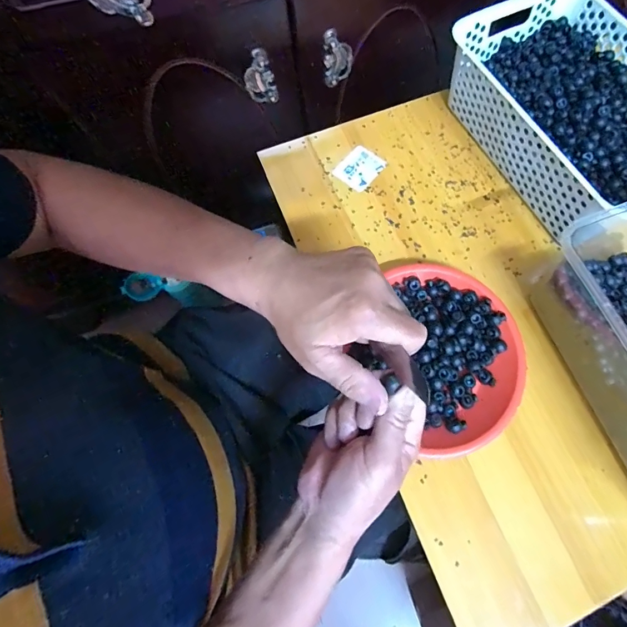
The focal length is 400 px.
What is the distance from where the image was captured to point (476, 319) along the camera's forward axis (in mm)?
411

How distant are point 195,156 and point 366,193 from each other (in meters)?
0.266

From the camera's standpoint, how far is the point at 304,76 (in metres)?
0.538

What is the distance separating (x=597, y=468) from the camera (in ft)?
1.273

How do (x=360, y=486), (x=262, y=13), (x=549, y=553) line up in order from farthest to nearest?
(x=262, y=13) > (x=549, y=553) > (x=360, y=486)

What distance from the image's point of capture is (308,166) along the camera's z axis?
51.2cm

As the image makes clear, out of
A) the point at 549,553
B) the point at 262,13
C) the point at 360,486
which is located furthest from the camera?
the point at 262,13

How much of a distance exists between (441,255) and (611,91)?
0.931 feet

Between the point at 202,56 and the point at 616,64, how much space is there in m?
0.517

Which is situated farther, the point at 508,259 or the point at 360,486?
the point at 508,259

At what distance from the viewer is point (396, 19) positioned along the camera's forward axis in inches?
19.14

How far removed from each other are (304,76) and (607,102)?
0.396 meters

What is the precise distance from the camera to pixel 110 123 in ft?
1.688

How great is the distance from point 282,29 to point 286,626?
0.595m

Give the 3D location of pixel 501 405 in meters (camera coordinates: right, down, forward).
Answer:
(0.190, 0.090, 0.389)

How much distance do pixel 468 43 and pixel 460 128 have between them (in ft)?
0.339

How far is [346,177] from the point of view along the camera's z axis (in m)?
0.504

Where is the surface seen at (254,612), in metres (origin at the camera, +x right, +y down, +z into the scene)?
(-0.038, 0.208, 0.316)

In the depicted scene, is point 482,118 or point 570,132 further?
point 482,118

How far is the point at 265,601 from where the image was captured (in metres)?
0.313

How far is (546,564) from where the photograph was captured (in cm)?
38.8

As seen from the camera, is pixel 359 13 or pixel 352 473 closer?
pixel 352 473

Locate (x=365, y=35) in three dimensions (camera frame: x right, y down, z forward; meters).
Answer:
(0.073, -0.387, 0.501)
